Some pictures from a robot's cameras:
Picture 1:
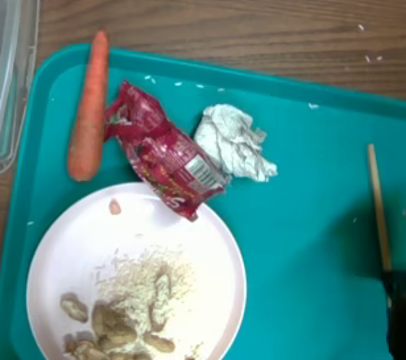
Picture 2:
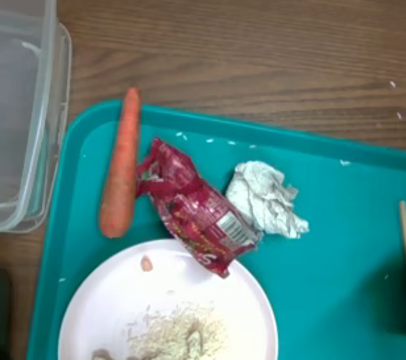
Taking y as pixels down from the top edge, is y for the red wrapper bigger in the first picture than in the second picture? no
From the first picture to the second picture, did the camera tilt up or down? up
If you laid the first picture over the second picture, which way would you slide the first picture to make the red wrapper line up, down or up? down
